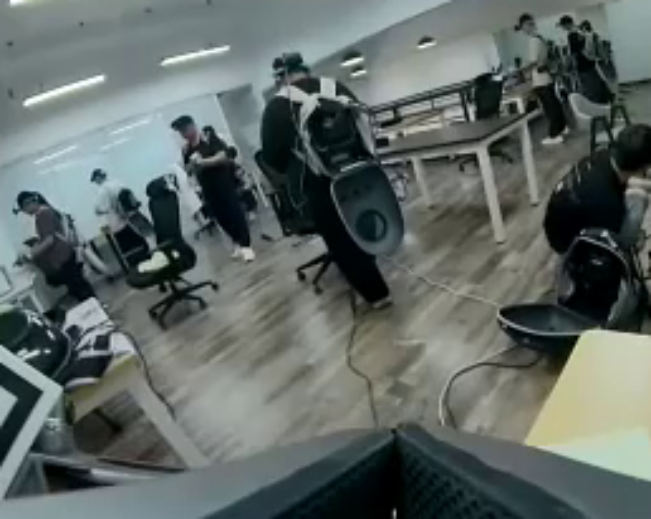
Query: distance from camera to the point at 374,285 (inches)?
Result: About 88.6 in.
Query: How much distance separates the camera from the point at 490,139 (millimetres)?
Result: It's 2140 mm away.
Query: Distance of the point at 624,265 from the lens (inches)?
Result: Roughly 47.5 in.
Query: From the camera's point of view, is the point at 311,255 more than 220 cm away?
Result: yes
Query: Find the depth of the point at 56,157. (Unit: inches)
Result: It's 211.2 in away.
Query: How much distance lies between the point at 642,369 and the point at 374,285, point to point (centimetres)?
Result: Around 187.8 cm, point to point.
